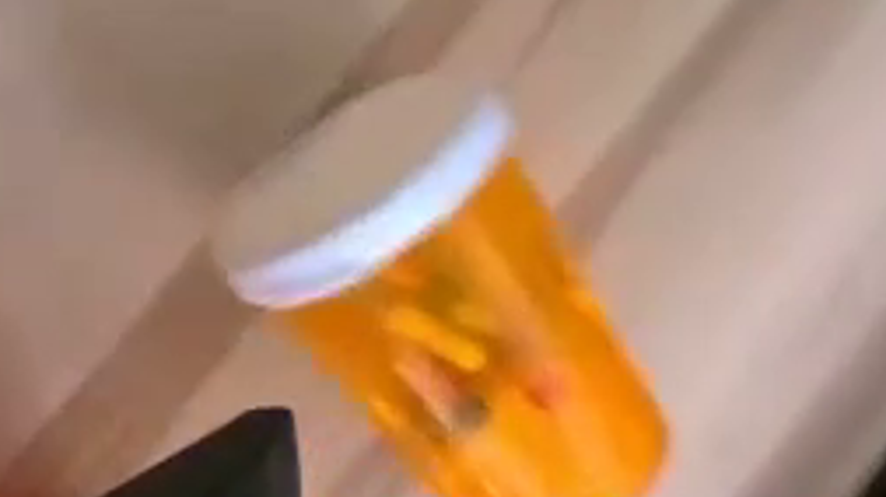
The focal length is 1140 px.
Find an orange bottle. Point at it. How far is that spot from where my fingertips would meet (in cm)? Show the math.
Where the fingertips would meet: pixel (641, 447), depth: about 10.9 cm
Orange bottle: pixel (386, 239), depth: about 14.3 cm
Ahead = object depth - fingertip depth = 14.3 - 10.9 = 3.4 cm
Right of the fingertips: about -2.9 cm
Down from the fingertips: about -2.0 cm
Total distance = sqrt(ahead^2 + right^2 + down^2) = sqrt(3.4^2 + (-2.9)^2 + (-2.0)^2) = 4.9 cm
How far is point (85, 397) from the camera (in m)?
0.17
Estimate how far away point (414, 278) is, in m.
0.15
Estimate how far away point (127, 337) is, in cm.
17.4
